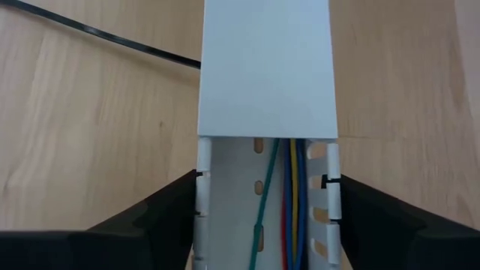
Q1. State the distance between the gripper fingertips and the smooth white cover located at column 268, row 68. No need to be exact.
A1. 5 centimeters.

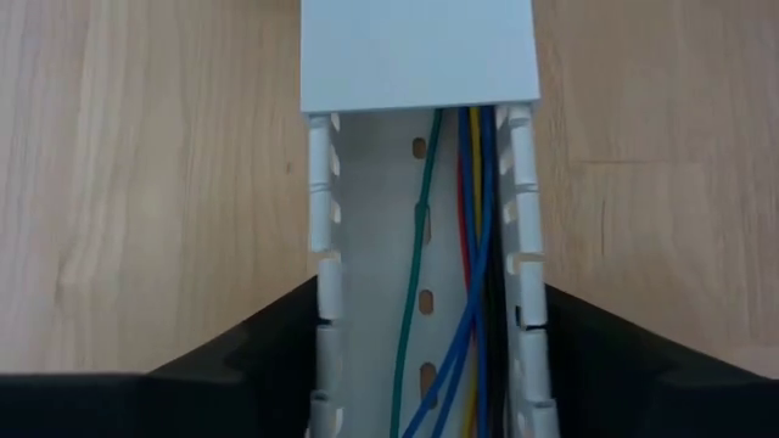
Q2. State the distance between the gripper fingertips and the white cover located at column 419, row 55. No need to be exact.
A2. 6 centimeters.

